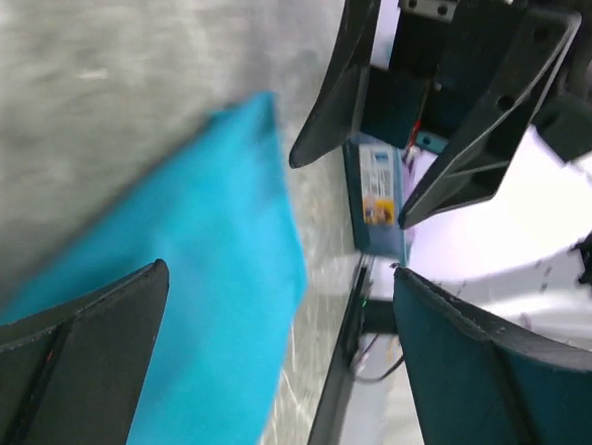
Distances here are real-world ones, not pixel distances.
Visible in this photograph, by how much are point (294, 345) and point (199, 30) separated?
0.29m

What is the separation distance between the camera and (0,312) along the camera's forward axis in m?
0.13

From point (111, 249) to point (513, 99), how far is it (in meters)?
0.20

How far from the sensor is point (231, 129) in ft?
0.83

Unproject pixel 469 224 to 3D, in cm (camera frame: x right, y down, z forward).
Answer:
(38.1, 0.4, 86.7)

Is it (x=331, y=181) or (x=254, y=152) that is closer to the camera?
(x=254, y=152)

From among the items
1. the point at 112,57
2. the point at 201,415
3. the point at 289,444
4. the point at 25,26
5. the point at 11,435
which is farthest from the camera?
the point at 289,444

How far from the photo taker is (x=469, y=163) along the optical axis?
0.726 ft

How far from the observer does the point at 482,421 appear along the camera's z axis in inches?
3.05

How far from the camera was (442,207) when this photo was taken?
22.6cm

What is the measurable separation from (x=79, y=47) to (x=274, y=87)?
0.678 ft

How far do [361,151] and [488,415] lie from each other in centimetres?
53.6

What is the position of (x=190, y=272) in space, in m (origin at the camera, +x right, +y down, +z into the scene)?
(-0.056, 0.027, 0.211)

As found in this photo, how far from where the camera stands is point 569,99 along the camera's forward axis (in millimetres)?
280

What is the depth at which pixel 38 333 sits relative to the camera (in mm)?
80

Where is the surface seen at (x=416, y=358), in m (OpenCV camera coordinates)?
(0.037, 0.041, 0.119)

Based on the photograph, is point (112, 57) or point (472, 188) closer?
point (112, 57)

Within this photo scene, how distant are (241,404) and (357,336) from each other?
40.0cm

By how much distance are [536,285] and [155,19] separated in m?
0.51

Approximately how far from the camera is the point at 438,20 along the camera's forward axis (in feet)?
0.78

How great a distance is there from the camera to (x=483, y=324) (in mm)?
90

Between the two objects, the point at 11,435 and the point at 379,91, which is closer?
the point at 11,435

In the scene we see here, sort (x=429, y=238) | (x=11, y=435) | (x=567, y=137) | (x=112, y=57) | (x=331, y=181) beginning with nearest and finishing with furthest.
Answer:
1. (x=11, y=435)
2. (x=112, y=57)
3. (x=567, y=137)
4. (x=331, y=181)
5. (x=429, y=238)
